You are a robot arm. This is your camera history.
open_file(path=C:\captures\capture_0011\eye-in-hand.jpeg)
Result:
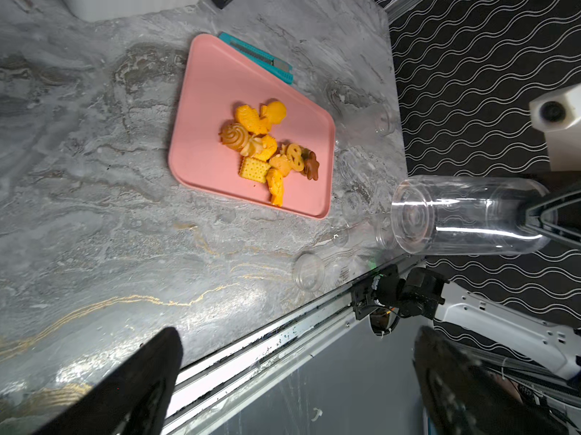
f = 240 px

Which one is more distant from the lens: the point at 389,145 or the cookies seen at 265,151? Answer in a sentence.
The point at 389,145 is more distant.
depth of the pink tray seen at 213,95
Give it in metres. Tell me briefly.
0.36 m from the camera.
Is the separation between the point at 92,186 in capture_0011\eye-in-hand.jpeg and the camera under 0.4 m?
Yes.
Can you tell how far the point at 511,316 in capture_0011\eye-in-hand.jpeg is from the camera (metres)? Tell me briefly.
0.41 m.
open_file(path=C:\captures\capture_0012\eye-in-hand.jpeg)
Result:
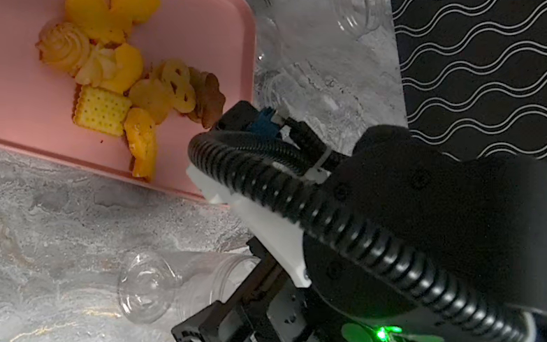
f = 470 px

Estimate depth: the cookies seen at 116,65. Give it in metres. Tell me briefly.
0.38 m, roughly.
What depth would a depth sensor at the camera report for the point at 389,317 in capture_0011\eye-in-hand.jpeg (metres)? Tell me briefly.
0.59 m.
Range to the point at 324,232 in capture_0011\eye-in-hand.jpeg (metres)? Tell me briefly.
About 0.50 m from the camera.
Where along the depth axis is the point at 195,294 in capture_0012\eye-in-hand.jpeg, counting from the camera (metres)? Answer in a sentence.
The point at 195,294 in capture_0012\eye-in-hand.jpeg sits about 0.44 m away.
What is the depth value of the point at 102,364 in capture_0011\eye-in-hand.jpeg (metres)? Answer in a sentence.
I'd say 0.27 m.
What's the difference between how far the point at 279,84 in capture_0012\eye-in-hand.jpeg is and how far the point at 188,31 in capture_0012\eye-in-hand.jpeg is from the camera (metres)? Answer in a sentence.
The point at 279,84 in capture_0012\eye-in-hand.jpeg sits 0.11 m further back.
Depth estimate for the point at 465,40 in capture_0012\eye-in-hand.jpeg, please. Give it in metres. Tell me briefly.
Maybe 0.83 m.
